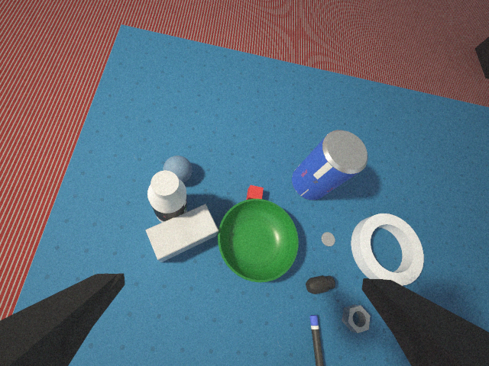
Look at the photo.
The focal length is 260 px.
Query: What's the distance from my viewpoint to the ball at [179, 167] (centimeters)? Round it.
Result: 38 centimeters
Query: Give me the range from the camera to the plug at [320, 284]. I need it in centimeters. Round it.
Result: 37 centimeters
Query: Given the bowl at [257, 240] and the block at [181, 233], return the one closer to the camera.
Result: the block
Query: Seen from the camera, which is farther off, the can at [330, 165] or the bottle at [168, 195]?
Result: the can
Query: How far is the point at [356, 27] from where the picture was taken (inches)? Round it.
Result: 84 inches
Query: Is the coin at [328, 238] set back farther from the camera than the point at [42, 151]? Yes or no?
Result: no
